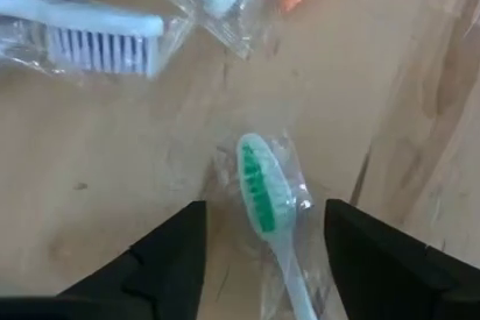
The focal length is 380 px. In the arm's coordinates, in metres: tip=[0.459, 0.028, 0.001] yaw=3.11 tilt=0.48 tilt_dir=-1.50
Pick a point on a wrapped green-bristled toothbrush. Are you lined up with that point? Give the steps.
Wrapped green-bristled toothbrush: pixel (262, 189)
Where the gripper would land: (273, 220)
Offset right in the picture ~ -0.003 m
Offset up in the picture ~ 0.009 m
Picture right, in the arm's axes = (cos(yaw), sin(yaw)) = (cos(3.11), sin(3.11)) = (-1.000, 0.032)
Picture up, in the arm's axes = (-sin(yaw), cos(yaw)) = (-0.032, -1.000)
Move = offset right * picture right + offset up * picture up = -0.003 * (-1.000, 0.032) + 0.009 * (-0.032, -1.000) = (0.003, -0.009) m
New position = tip + move = (0.459, 0.028) + (0.003, -0.009) = (0.462, 0.019) m
Length of the move = sqrt(0.003**2 + (-0.009)**2) = 0.009 m
Lined up (within 0.02 m)? 0.009 < 0.02, so yes
